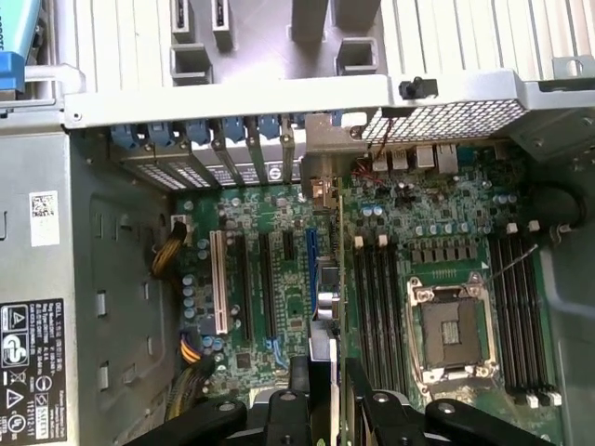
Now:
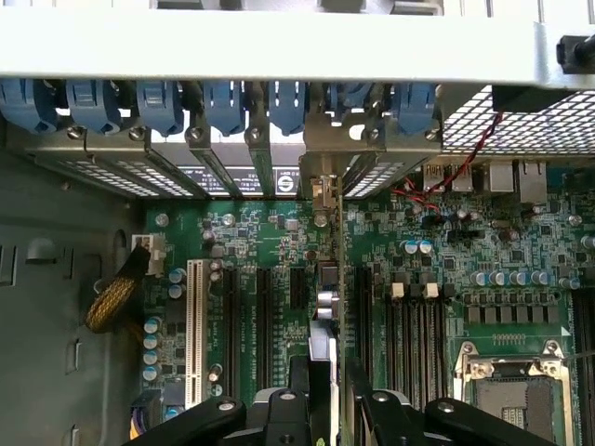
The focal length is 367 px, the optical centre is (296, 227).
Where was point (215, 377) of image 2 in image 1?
[235, 313]
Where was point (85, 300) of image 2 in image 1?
[148, 257]
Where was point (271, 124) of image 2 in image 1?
[260, 134]
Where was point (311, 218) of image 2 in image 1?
[295, 197]
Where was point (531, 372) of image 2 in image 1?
[460, 295]
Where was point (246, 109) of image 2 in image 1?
[245, 126]
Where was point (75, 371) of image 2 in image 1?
[147, 300]
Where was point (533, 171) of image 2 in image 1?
[446, 151]
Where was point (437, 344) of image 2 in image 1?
[392, 280]
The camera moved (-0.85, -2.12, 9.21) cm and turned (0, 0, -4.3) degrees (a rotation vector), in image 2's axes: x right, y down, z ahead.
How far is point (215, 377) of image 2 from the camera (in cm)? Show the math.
Same point in image 1: (235, 313)
Lens distortion: small
With the camera's turn undone = (235, 313) rotated by (0, 0, 4.3) degrees = (229, 308)
Disparity in y = 308 − 377 = -69 px
Pixels from centre = 308 − 227 = 81 px
Depth = (focal length × move down − pixels from centre × move ahead) / disparity = (367 × (-2.12) − 81 × 9.21) / (-69) = (-778.04 − 746.01) / (-69) = -1524.05 / (-69) = 22.1 cm
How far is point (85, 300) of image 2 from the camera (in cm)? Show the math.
Same point in image 1: (148, 257)
Lens distortion: small
With the camera's turn undone = (148, 257) rotated by (0, 0, 4.3) degrees = (146, 246)
Disparity in x = 146 − 85 = 61 px
Pixels from centre = 146 − 296 = -150 px
Depth = (focal length × move right − pixels from centre × move ahead) / disparity = (367 × (-0.85) − (-150) × 9.21) / 61 = (-311.95 − (-1381.5)) / 61 = 1069.55 / 61 = 17.5 cm
